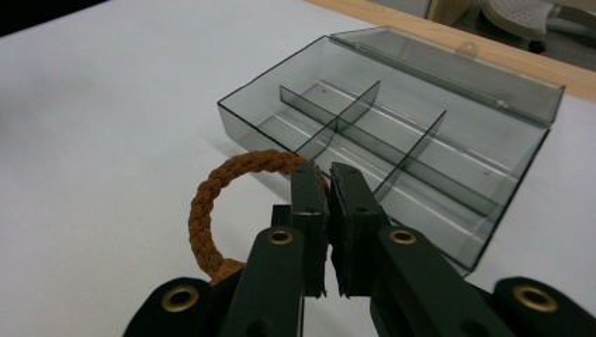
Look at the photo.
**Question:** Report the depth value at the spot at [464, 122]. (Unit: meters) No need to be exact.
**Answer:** Approximately 0.23 m

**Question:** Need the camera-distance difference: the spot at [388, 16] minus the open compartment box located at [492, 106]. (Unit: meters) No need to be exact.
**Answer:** Approximately 0.21 m

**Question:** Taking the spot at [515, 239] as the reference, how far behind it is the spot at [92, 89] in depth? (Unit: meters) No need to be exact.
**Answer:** Approximately 0.11 m

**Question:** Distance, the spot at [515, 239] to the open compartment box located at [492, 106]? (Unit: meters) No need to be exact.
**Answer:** Approximately 0.09 m

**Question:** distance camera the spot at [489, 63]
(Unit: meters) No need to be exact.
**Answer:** Approximately 0.30 m

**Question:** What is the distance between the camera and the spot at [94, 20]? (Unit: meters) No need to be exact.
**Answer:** Approximately 0.40 m

